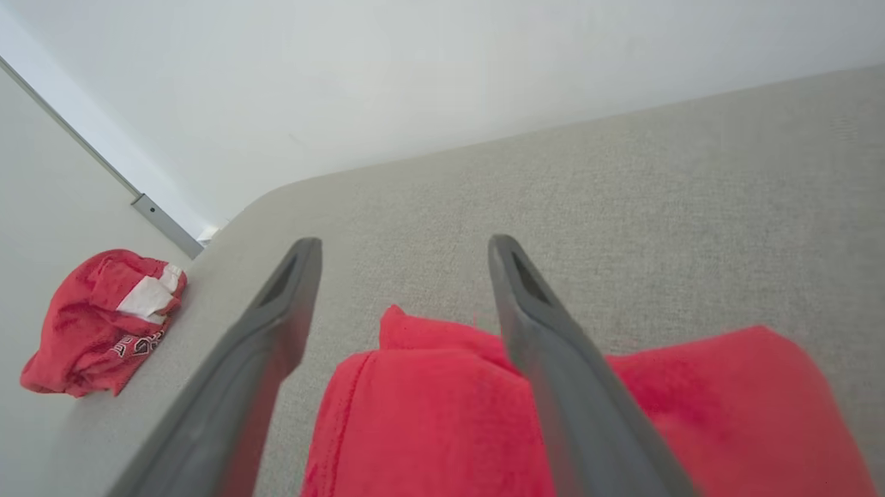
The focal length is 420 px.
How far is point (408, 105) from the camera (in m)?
0.627
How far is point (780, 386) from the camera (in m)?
0.126
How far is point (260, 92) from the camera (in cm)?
74.6
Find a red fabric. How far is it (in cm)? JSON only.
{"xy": [428, 446], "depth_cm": 16.8}
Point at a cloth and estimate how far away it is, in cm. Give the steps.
Position in the image: (115, 302)
Edge pixels: (77, 397), (135, 255)
Size in the image = √((135 - 77)² + (397 - 255)²) = 153 px
True size ≈ 16.2 cm
Distance = focal length · true size / size in the image = 420 · 16.2 / 153 = 44.5 cm
